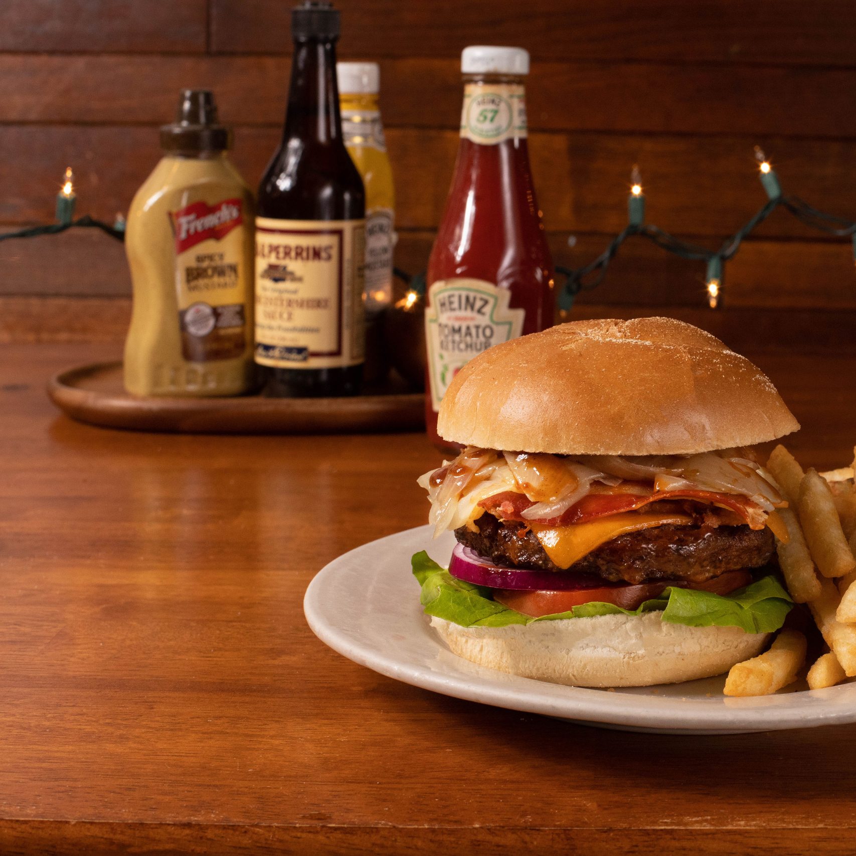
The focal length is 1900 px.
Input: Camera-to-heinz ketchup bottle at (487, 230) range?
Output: 93.4 centimetres
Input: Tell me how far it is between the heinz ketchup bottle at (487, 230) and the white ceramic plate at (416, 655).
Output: 34.7 centimetres
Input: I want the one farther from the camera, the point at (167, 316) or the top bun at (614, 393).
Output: The point at (167, 316)
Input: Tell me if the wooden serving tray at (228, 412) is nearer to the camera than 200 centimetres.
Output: Yes
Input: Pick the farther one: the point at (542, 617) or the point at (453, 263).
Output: The point at (453, 263)
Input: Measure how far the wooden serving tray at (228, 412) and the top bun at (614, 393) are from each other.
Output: 39.7 centimetres
